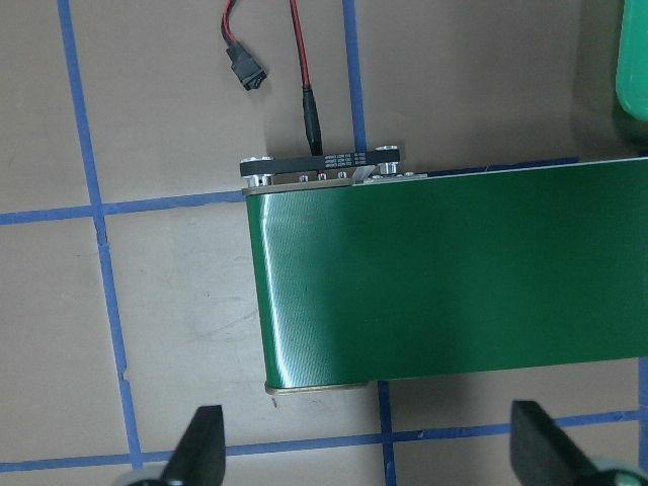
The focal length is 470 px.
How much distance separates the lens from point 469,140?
405mm

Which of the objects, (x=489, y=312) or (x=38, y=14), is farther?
(x=38, y=14)

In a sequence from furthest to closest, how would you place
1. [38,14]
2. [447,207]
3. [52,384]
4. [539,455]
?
[52,384]
[38,14]
[447,207]
[539,455]

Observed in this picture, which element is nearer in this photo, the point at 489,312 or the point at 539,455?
the point at 539,455

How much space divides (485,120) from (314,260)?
0.639 feet

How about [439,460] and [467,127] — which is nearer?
[467,127]

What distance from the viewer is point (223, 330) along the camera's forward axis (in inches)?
16.97

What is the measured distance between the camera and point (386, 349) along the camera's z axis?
35.6cm

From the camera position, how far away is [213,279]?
16.73 inches

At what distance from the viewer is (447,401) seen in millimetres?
437

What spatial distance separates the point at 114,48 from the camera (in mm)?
397

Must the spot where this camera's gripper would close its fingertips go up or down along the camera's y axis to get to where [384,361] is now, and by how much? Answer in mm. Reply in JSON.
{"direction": "down", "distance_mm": 32}

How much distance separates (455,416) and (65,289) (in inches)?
14.89

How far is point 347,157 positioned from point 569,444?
0.270 metres

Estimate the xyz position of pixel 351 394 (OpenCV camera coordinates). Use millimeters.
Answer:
(23, 139, 437)

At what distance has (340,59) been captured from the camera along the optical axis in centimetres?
39.7

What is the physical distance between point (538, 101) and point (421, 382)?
10.55 inches

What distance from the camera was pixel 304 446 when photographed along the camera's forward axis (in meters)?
0.444

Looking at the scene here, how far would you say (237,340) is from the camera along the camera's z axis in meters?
0.432

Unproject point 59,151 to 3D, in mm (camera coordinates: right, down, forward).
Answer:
(-234, -82, 410)

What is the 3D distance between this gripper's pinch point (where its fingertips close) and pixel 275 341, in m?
0.204

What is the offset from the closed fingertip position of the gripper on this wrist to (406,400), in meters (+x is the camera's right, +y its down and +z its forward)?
(0.062, 0.087, 0.277)

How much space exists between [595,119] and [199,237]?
35.8 centimetres

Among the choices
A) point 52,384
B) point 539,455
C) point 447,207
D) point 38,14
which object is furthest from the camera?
point 52,384

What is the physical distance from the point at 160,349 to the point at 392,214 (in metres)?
0.252

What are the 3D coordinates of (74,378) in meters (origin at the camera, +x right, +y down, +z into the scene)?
(-0.237, 0.125, 0.440)

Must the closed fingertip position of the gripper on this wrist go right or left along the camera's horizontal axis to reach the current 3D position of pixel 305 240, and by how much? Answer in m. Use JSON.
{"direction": "left", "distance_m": 0.028}
